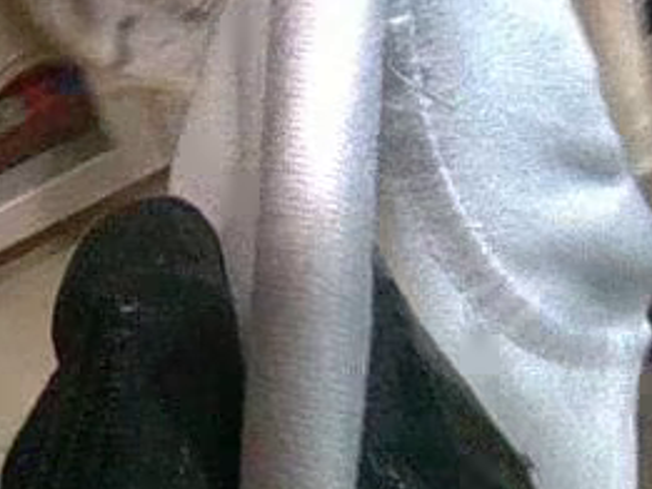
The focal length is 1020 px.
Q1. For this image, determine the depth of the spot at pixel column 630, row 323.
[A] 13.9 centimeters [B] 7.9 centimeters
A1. A

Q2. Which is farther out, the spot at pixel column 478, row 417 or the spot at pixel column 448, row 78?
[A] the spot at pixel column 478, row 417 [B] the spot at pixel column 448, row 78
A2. B

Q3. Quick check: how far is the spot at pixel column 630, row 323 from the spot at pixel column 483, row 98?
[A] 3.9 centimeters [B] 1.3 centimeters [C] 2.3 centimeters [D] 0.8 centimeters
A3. A

